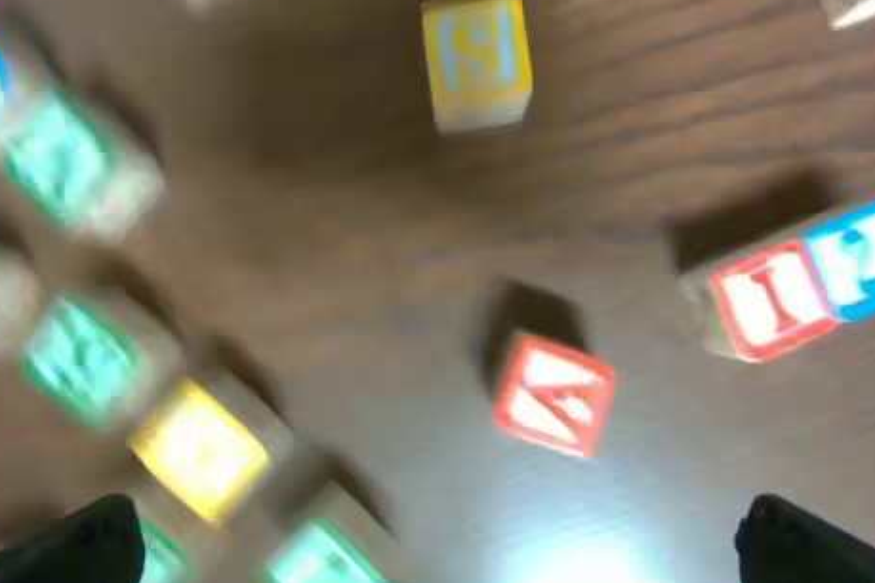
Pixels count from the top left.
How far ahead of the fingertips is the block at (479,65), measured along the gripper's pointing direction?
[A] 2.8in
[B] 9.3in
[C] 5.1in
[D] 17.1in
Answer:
C
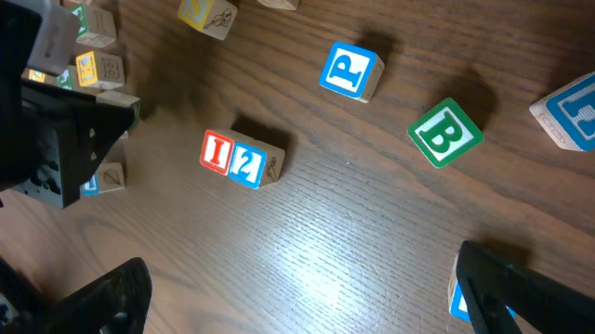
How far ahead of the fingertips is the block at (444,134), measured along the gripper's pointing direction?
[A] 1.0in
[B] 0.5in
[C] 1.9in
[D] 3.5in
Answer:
D
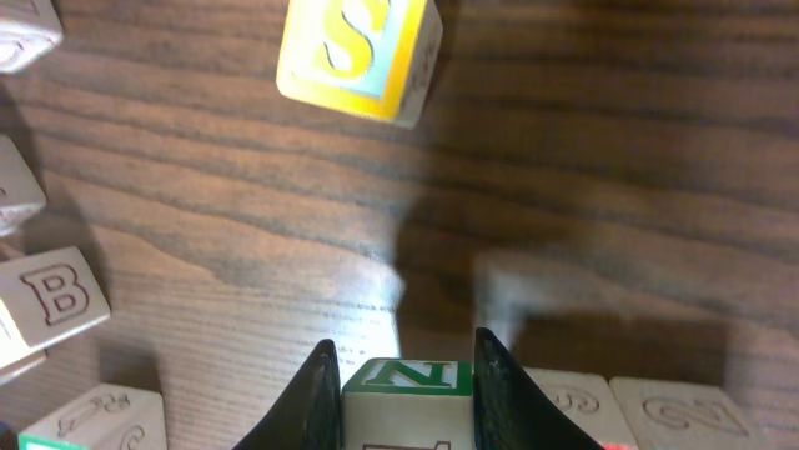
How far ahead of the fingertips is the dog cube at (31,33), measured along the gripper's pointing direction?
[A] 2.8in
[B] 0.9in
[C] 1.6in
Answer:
A
